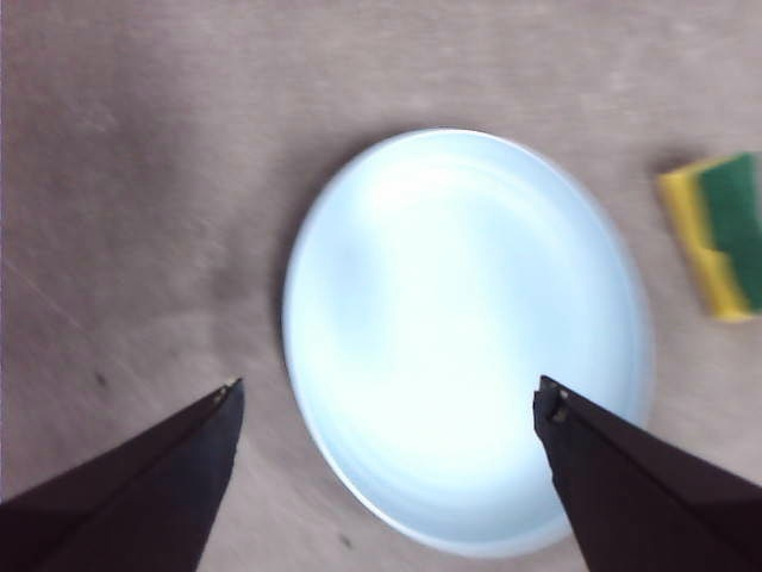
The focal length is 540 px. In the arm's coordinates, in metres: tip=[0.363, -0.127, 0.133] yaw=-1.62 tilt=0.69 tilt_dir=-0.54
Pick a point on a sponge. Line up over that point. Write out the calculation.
Sponge: pixel (719, 232)
Going straight down, the gripper lands at: (288, 407)
Error right in the picture ≈ 0.279 m
Error up in the picture ≈ 0.114 m
Picture right, in the arm's axes = (cos(yaw), sin(yaw)) = (cos(-1.62), sin(-1.62)) = (-0.049, -0.999)
Picture up, in the arm's axes = (-sin(yaw), cos(yaw)) = (0.999, -0.049)
Move = error right × picture right + error up × picture up = 0.279 × (-0.049, -0.999) + 0.114 × (0.999, -0.049) = (0.100, -0.284) m
New position = tip + move = (0.363, -0.127) + (0.100, -0.284) = (0.463, -0.411) m
Length of the move = √(0.100² + (-0.284)²) = 0.301 m
Lined up before moving (within 0.02 m)? 0.301 ≥ 0.02, so no
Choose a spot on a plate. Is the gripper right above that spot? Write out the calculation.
Plate: pixel (466, 334)
Going straight down, the gripper lands at: (288, 407)
Error right in the picture ≈ 0.092 m
Error up in the picture ≈ 0.039 m
Picture right, in the arm's axes = (cos(yaw), sin(yaw)) = (cos(-1.62), sin(-1.62)) = (-0.049, -0.999)
Picture up, in the arm's axes = (-sin(yaw), cos(yaw)) = (0.999, -0.049)
Move = error right × picture right + error up × picture up = 0.092 × (-0.049, -0.999) + 0.039 × (0.999, -0.049) = (0.034, -0.094) m
New position = tip + move = (0.363, -0.127) + (0.034, -0.094) = (0.397, -0.221) m
Length of the move = √(0.034² + (-0.094)²) = 0.100 m
Lined up (within 0.02 m)? 0.100 ≥ 0.02, so no
